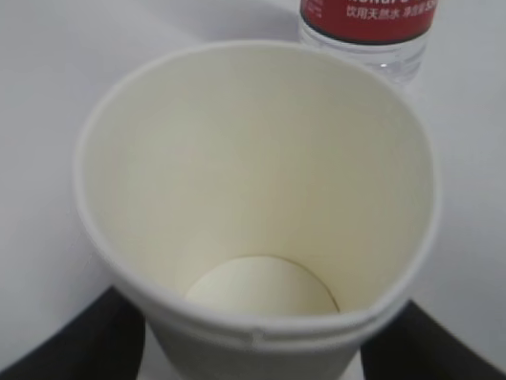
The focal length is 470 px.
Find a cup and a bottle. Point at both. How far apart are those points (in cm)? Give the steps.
Cup: pixel (259, 149), depth ~ 13.1 cm
Bottle: pixel (367, 12), depth ~ 19.9 cm
Gap across the image ~ 7.7 cm
Depth gap = 19.9 - 13.1 = 6.8 cm
Total distance = sqrt(gap across the image**2 + depth gap**2) = sqrt(7.7**2 + 6.8**2) = 10.3 cm
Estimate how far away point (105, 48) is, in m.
0.272
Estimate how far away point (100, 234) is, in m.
0.082
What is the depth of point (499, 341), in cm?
14.6
